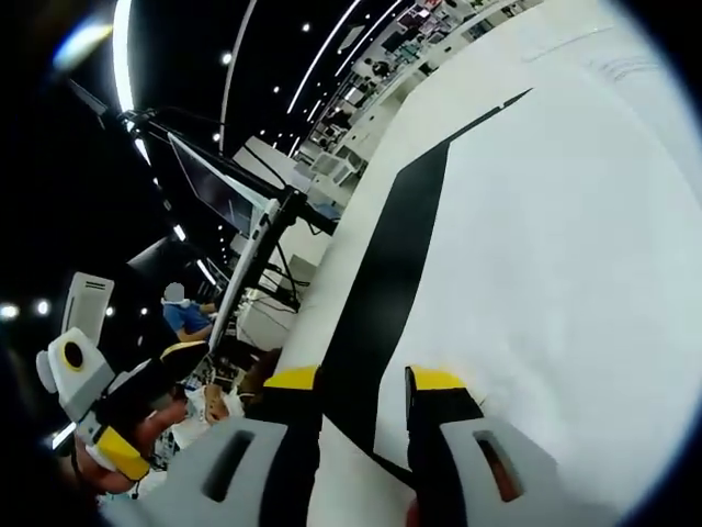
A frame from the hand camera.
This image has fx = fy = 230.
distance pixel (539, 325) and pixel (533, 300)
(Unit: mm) approx 12 mm
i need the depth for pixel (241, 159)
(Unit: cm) Close to 384.5 cm.
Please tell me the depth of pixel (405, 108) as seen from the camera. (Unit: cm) 62.2 cm, roughly.
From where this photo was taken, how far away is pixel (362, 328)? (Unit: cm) 19.6 cm from the camera.
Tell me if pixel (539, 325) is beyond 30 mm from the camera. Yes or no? yes
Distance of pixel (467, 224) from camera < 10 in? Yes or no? yes
